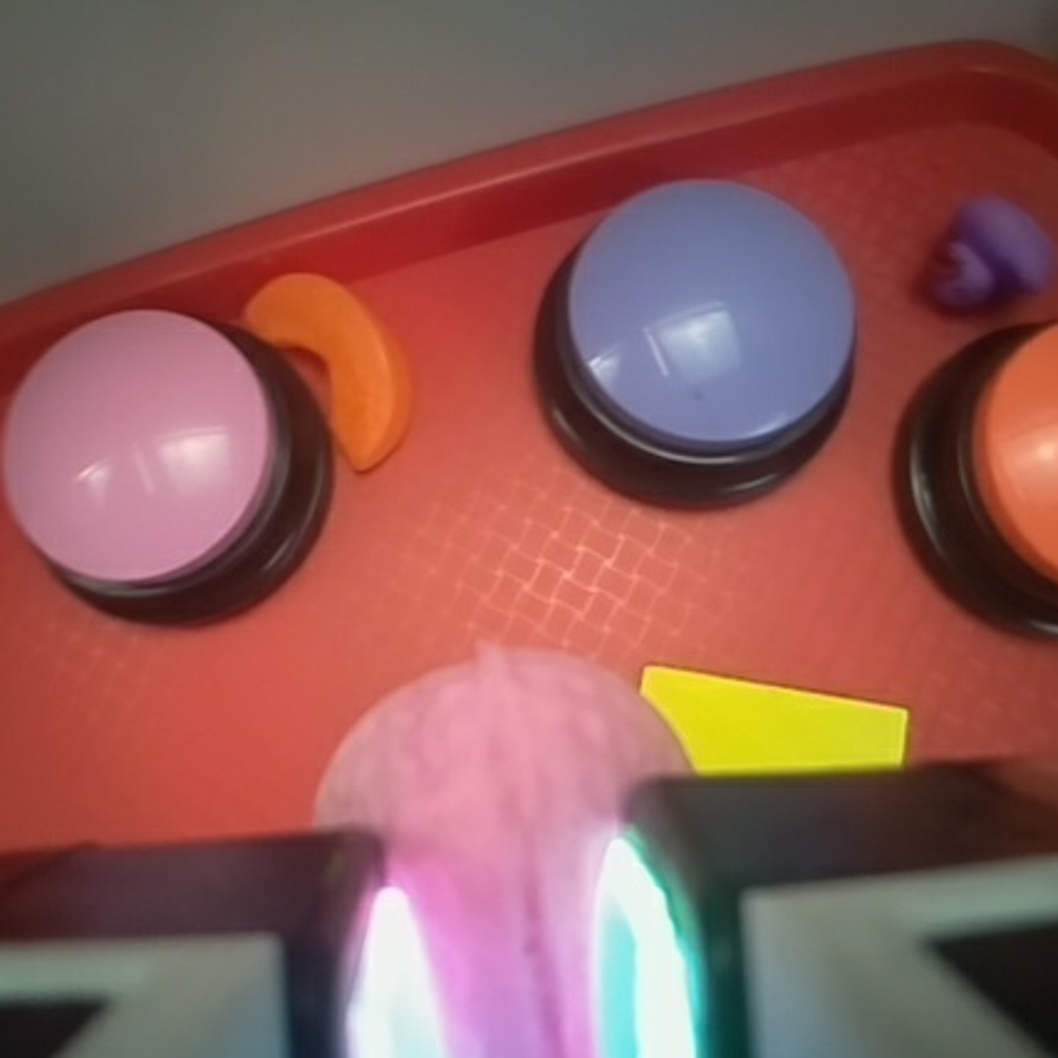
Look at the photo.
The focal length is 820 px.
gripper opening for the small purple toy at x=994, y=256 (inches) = 1.2
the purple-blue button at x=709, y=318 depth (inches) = 7.8
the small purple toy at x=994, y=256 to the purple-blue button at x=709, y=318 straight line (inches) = 3.5
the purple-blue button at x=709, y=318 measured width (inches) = 2.8
